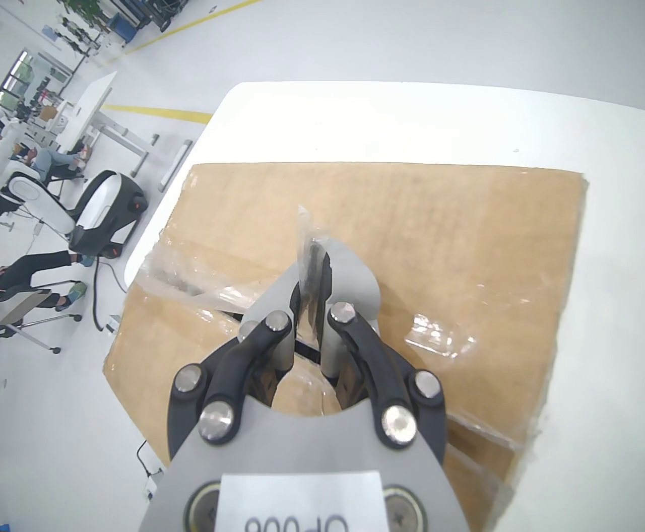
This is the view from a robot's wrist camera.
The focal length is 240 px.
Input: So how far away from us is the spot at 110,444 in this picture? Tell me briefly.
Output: Close to 1.30 m.
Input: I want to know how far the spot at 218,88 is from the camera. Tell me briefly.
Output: Estimated at 2.08 m.
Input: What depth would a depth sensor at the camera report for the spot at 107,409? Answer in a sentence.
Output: It's about 1.40 m away.
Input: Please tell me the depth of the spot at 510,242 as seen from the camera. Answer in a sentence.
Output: I'd say 0.11 m.
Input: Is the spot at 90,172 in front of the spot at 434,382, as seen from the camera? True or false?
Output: false
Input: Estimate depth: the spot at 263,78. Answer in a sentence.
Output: I'd say 1.81 m.
